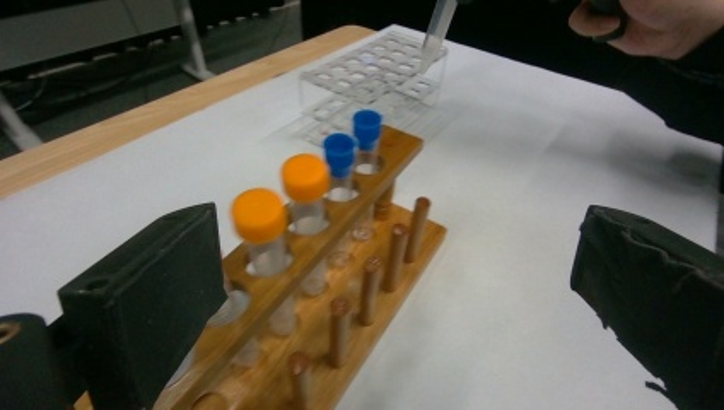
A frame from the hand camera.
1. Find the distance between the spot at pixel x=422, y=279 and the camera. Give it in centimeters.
Roughly 27.6 centimeters
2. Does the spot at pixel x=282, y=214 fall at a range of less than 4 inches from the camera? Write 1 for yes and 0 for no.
0
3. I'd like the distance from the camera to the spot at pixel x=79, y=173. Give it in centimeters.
Roughly 34.1 centimeters
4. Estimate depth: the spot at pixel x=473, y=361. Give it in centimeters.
Roughly 23.2 centimeters
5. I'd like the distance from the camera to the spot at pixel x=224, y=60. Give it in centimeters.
Roughly 192.2 centimeters
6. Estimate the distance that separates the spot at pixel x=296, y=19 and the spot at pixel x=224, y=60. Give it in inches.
Roughly 28.1 inches
